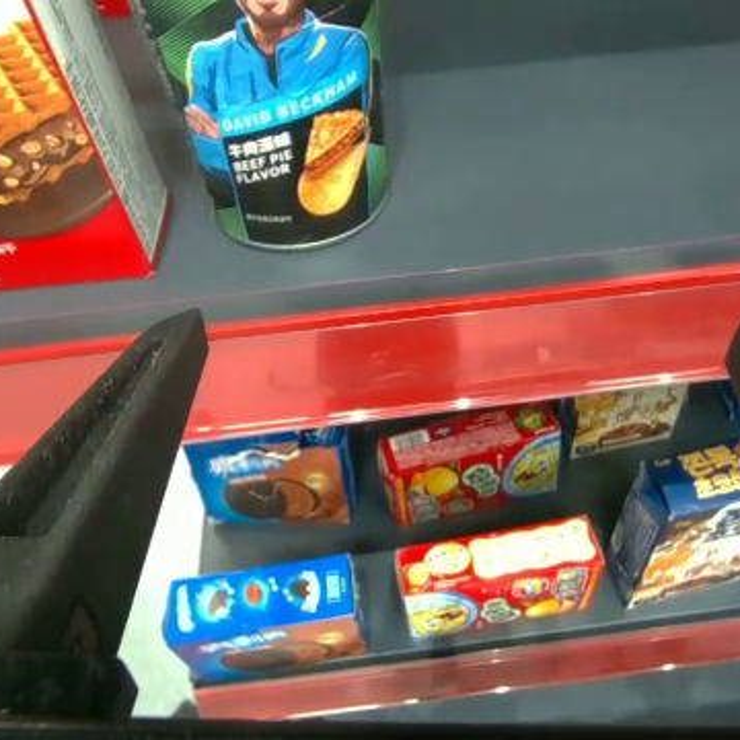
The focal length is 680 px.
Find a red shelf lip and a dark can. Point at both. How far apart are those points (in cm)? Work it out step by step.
Red shelf lip: at (685, 646), depth ≈ 55.7 cm
Dark can: at (270, 60), depth ≈ 18.7 cm
Gap in the image plane ≈ 41.0 cm
Depth gap = 55.7 − 18.7 = 37.0 cm
Distance = √(gap in the image plane² + depth gap²) = √(41.0² + 37.0²) = 55.2 cm
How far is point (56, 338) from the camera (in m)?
0.224
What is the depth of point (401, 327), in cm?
22.3
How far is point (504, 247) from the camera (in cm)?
23.0
